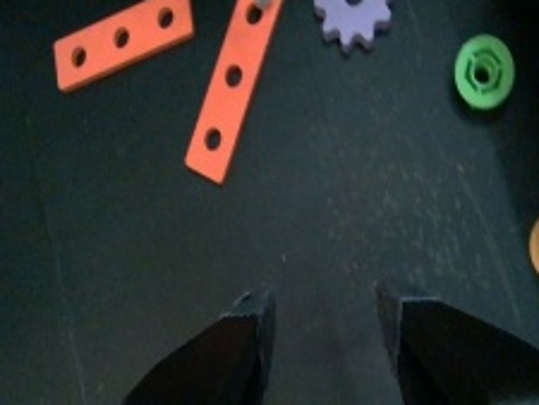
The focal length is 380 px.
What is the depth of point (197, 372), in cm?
8.4
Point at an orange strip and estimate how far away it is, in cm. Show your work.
Position in the image: (250, 32)
Opposite edges: (213, 73), (252, 86)
Apparent size = √((252 - 213)² + (86 - 73)²) = 41 px
Actual size ≈ 2.9 cm
Distance = focal length · actual size / apparent size = 380 · 2.9 / 41 = 26.9 cm
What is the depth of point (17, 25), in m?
0.289
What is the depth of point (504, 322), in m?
0.213
